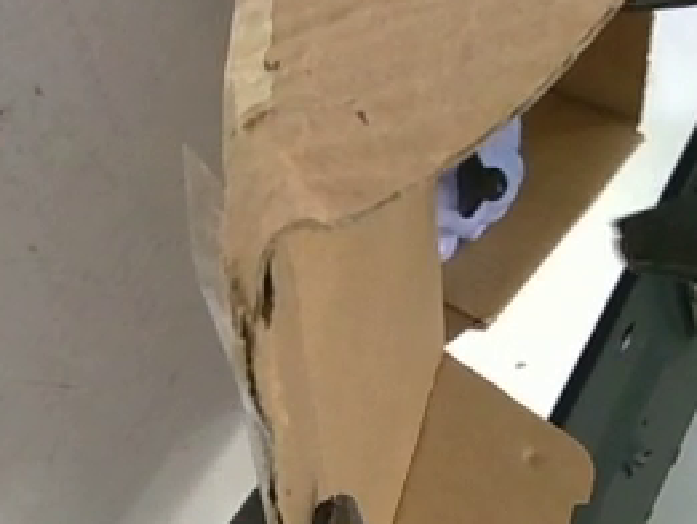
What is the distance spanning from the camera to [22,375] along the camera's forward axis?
0.23 meters

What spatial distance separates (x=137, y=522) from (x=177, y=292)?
0.06 metres

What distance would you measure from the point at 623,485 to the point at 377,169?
1.546ft

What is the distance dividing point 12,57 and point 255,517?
5.21 inches

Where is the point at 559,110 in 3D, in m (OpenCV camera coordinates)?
(0.062, -0.044, 0.319)

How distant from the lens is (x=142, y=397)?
0.851 feet

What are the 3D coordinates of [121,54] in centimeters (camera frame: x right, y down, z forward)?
(-5.1, -4.6, 24.4)

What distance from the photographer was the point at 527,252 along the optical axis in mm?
280

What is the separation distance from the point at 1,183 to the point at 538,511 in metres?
0.15

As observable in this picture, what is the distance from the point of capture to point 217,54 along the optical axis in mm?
268

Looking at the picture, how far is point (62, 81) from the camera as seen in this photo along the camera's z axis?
232 millimetres

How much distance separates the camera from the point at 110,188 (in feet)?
0.80

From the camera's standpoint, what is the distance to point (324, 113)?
3.90 inches

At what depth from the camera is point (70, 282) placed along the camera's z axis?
238 mm

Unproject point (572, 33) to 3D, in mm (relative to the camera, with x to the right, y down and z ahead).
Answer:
(20, -20, 96)

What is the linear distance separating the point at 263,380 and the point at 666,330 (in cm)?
47.5

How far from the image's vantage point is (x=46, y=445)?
0.778ft
